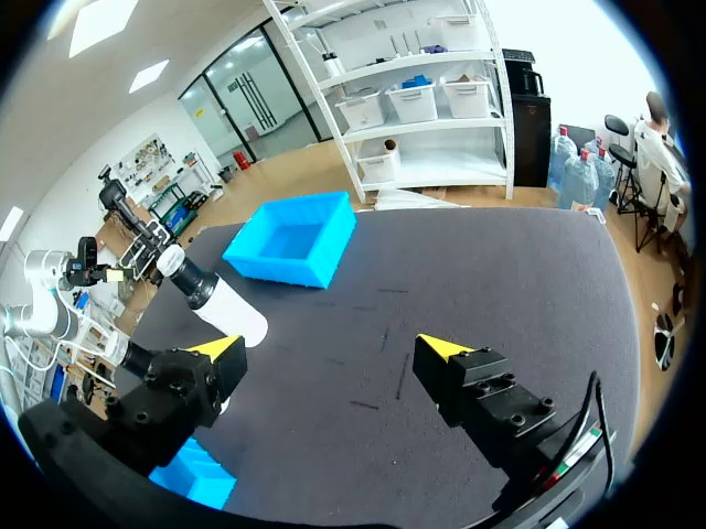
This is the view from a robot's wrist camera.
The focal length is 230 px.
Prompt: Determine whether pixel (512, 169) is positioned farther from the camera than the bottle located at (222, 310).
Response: Yes.

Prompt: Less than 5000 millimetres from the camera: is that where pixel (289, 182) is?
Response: Yes.

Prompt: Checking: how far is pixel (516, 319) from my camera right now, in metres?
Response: Pixel (516, 319) sits about 0.221 metres away.

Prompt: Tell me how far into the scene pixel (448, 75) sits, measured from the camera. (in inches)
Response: Pixel (448, 75) sits about 43.6 inches away.

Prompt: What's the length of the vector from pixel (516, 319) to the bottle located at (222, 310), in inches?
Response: Around 15.1 inches, point to point.

